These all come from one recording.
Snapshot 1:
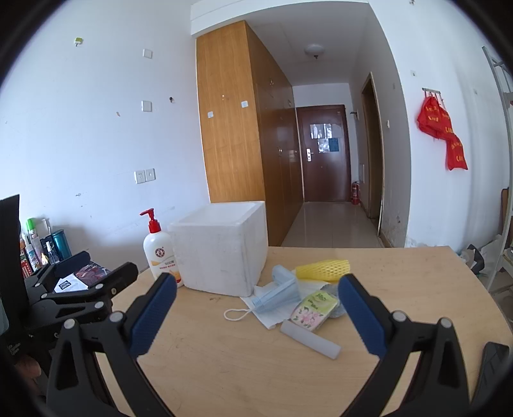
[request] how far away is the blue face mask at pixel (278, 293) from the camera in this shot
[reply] 317 mm.
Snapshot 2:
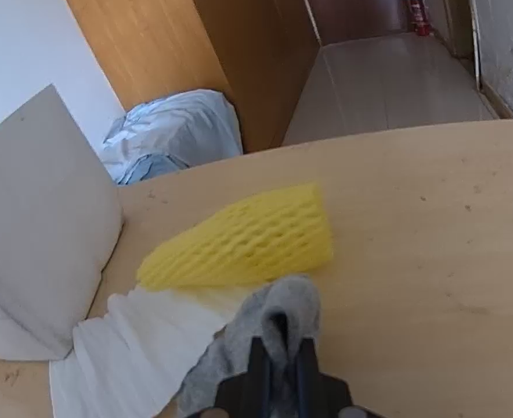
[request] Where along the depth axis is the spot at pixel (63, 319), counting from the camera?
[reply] 232 mm.
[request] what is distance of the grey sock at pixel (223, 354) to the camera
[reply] 137 mm.
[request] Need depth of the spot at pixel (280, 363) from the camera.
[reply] 99 mm.
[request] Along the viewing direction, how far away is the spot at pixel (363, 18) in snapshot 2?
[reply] 3162 mm.
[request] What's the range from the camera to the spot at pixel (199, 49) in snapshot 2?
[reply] 1395 mm.
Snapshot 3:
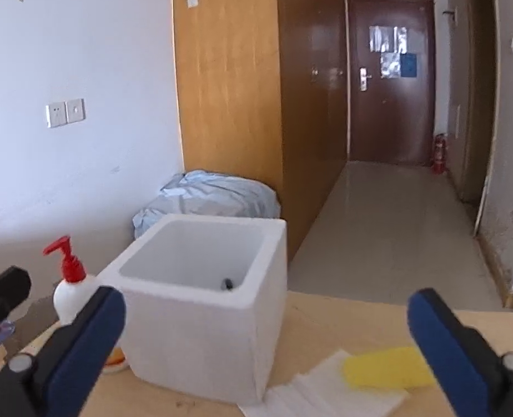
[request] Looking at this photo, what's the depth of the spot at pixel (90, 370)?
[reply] 80 mm.
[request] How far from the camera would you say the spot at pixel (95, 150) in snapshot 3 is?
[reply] 1260 mm.
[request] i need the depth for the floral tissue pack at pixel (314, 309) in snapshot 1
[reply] 288 mm.
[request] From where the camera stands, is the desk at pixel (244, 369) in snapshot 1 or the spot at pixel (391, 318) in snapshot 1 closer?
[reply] The spot at pixel (391, 318) in snapshot 1.
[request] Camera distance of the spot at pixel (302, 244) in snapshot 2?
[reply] 180 mm.
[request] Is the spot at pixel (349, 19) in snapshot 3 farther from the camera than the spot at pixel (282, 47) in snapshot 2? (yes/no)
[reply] Yes.
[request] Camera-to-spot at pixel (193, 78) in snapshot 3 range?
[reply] 1658 mm.
